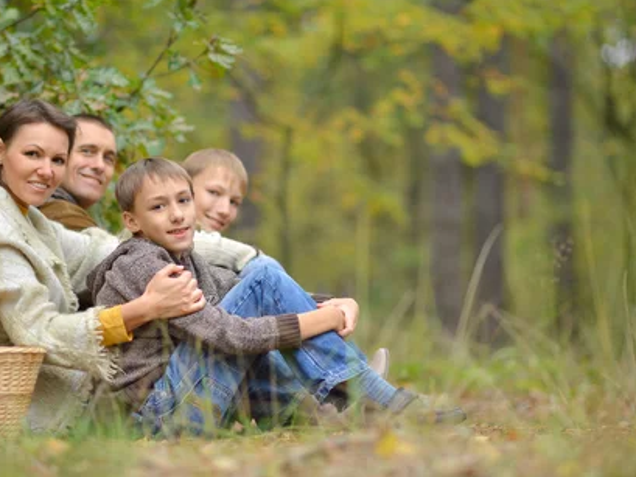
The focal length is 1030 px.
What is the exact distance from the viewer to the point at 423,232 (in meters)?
16.3

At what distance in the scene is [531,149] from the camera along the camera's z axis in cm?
1553

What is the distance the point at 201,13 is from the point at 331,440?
2.65 m

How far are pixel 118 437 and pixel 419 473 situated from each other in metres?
1.09

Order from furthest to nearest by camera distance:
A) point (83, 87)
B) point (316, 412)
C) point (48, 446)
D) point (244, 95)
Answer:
point (244, 95) > point (83, 87) > point (316, 412) > point (48, 446)

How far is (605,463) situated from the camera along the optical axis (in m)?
2.45

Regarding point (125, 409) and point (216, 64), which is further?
point (216, 64)

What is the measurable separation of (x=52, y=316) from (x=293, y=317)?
0.85 m

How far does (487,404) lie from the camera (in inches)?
204

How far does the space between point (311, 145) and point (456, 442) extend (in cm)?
717

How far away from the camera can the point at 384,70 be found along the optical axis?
14.5m

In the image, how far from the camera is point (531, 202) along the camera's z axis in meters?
18.0

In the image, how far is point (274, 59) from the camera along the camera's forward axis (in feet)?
30.6

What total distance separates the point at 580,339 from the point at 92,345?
148 inches

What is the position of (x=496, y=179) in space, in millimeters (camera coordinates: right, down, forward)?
(1830, -605, 10659)

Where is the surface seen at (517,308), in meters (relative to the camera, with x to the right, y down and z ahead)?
(2.01, 0.71, 10.50)

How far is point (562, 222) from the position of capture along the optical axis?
1301 cm

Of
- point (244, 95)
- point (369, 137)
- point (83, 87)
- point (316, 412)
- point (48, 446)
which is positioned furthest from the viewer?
point (369, 137)

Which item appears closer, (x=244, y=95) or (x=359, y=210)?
(x=244, y=95)

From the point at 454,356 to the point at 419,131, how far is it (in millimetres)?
9722

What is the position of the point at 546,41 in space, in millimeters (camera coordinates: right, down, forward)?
(2143, -1855, 9811)

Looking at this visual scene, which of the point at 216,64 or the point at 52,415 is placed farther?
the point at 216,64

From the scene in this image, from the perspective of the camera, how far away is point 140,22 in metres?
8.37
